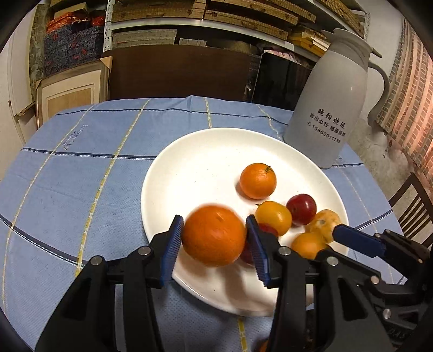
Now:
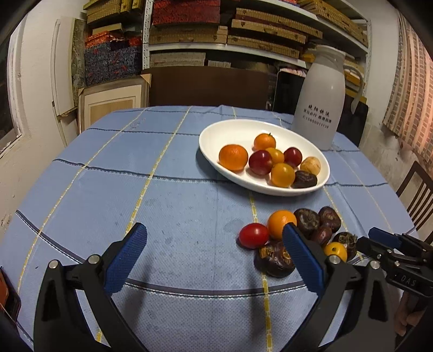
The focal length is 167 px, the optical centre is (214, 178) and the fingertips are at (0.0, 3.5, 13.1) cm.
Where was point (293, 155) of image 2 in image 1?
[305, 210]
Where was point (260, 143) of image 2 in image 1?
[252, 185]
